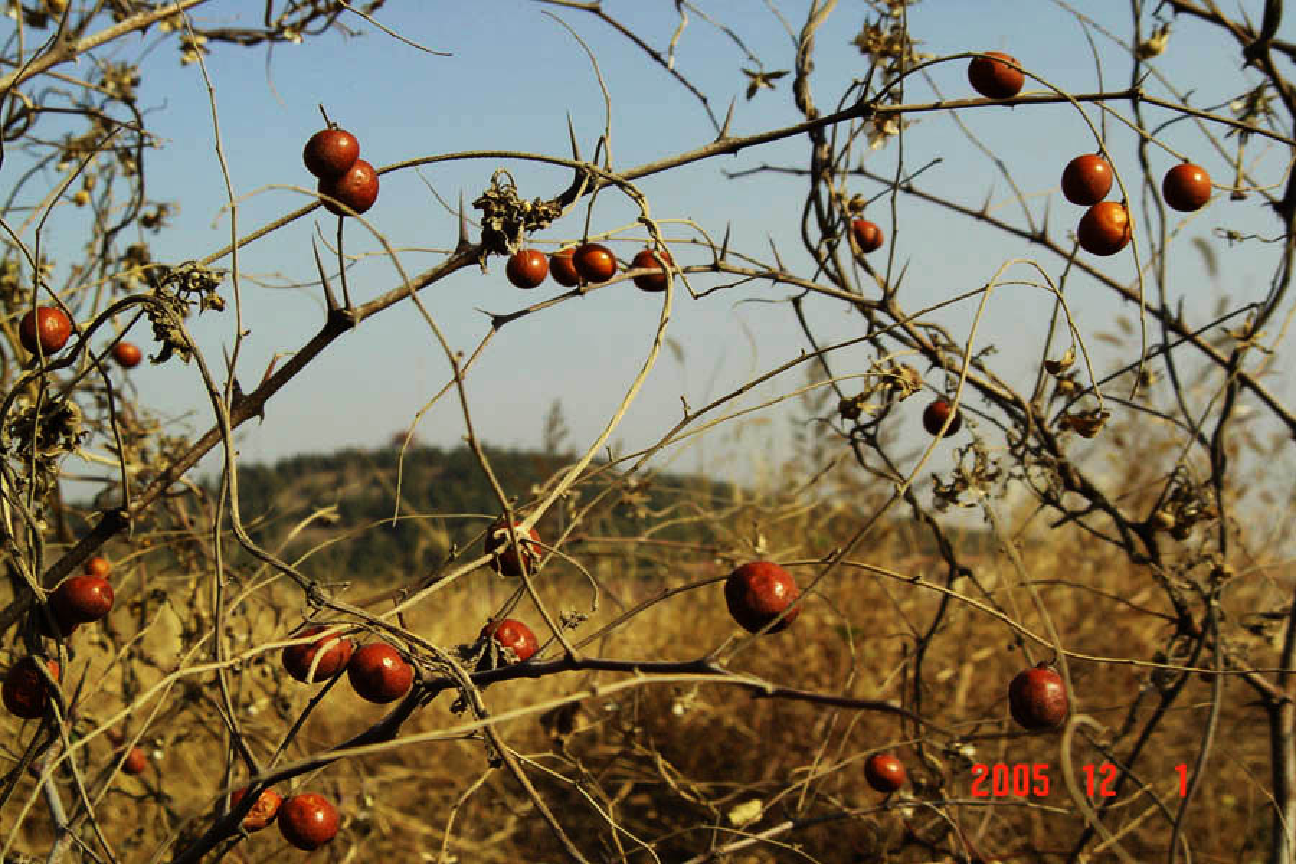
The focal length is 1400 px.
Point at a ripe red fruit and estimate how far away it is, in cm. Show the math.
Location: (761, 595)
Edge pixels: (725, 585), (799, 608)
Size in the image = √((799 − 725)² + (608 − 585)²) = 77 px
Actual size ≈ 2.0 cm
Depth = focal length × actual size ÷ size in the image = 1400 × 2.0 ÷ 77 = 36.4 cm
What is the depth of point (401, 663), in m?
0.37
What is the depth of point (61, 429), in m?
0.39
